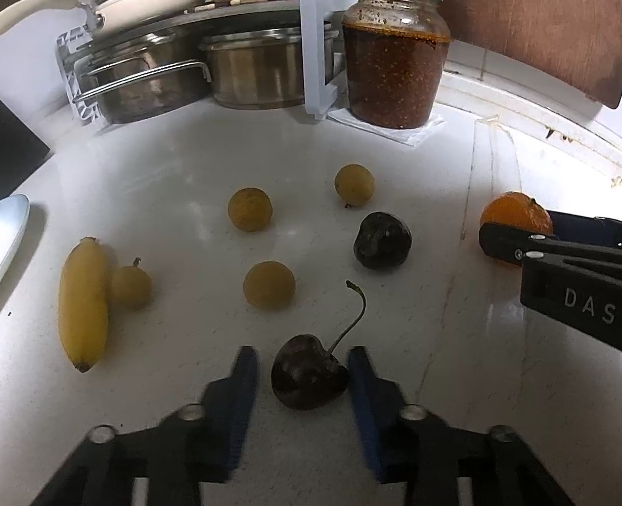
- Camera-to-pixel (x=516, y=294) range?
- 15.0cm
- When you look at this photo, can you tell me which of the two, pixel (x=512, y=413) or pixel (x=459, y=163), is positioned farther away from the camera that took it?
- pixel (x=459, y=163)
- Estimate the camera's range to pixel (x=396, y=29).
- 20.5cm
- Find the depth of pixel (x=279, y=284).
- 13.8cm
- Work out how far pixel (x=105, y=307) is from the camera's viewpoint.
- 13.1cm
- Checking: how far is pixel (x=330, y=241) from my camera right now?
- 17.8cm
- Can you estimate how far pixel (x=459, y=163) is from pixel (x=330, y=241)?
- 15.7cm
- Please estimate how far pixel (x=105, y=307) lies from pixel (x=516, y=294).
- 22.4cm
